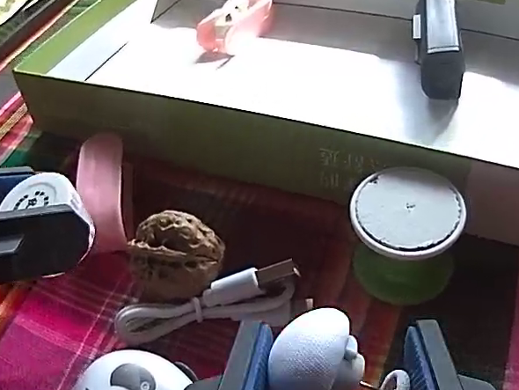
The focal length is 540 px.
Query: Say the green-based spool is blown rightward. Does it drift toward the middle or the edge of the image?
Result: the edge
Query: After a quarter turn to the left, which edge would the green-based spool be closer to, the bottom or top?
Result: top
